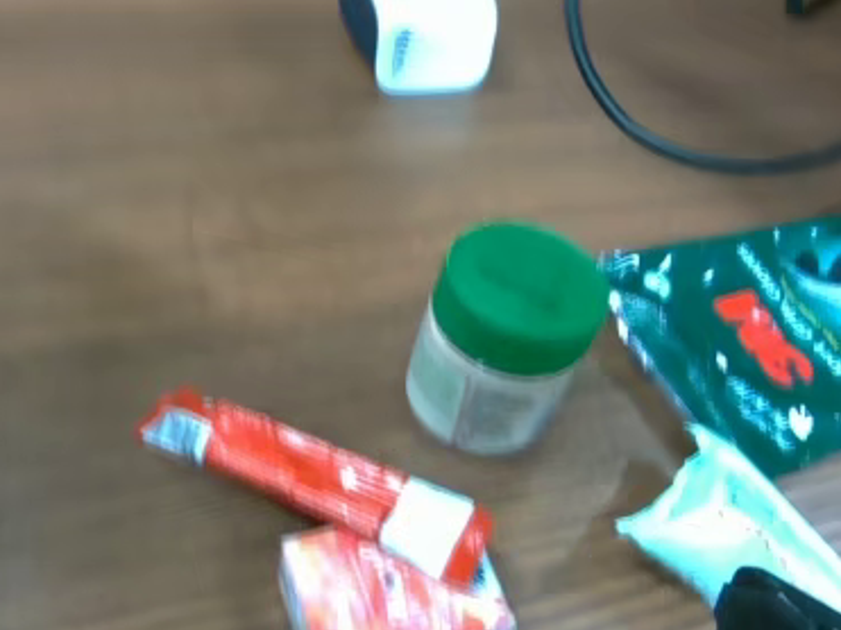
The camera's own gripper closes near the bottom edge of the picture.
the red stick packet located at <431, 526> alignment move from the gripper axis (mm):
33 to the right; 98 down
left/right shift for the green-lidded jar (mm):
70 to the right
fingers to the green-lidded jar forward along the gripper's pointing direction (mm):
191
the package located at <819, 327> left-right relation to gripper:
right
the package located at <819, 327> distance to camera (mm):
391
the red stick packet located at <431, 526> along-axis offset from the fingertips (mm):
136
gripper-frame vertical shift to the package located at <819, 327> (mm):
89 down
